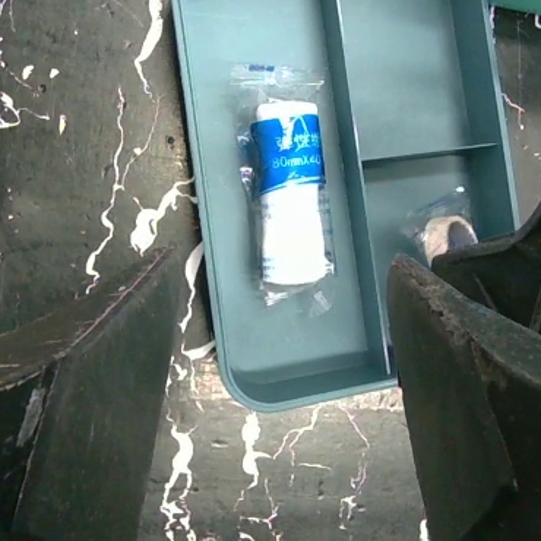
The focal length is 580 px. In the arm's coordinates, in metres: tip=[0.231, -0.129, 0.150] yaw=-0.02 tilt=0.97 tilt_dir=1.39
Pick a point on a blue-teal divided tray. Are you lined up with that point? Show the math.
Blue-teal divided tray: at (388, 13)
Going straight down, the gripper lands at: (222, 254)
Offset right in the image ≈ 0.085 m
Offset up in the image ≈ 0.127 m
Image right, in the arm's axes = (cos(yaw), sin(yaw)) = (cos(-0.02), sin(-0.02)) = (1.000, -0.020)
Image up, in the arm's axes = (-sin(yaw), cos(yaw)) = (0.020, 1.000)
Move = offset right × image right + offset up × image up = 0.085 × (1.000, -0.020) + 0.127 × (0.020, 1.000) = (0.088, 0.125) m
Goal = tip + move = (0.231, -0.129) + (0.088, 0.125) = (0.319, -0.004) m
Length of the move = √(0.088² + 0.125²) = 0.153 m
Lined up (within 0.02 m)? 0.153 ≥ 0.02, so no
